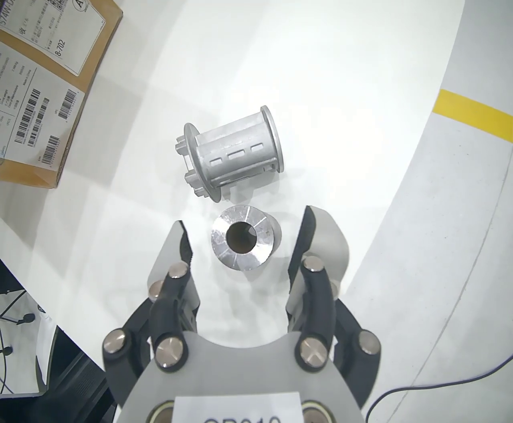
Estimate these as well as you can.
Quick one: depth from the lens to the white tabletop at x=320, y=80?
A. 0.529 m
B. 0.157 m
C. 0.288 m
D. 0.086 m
B.
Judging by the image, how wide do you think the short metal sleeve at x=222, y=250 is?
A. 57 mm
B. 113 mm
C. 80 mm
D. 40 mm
D.
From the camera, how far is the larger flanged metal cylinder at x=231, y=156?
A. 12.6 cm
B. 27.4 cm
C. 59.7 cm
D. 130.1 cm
A.
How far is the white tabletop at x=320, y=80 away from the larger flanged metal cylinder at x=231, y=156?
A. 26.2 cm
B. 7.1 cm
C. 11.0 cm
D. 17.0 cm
C.
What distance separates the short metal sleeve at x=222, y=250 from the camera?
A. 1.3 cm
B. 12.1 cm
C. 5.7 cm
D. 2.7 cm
B.
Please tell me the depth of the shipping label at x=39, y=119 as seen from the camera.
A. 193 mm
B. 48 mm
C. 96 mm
A.
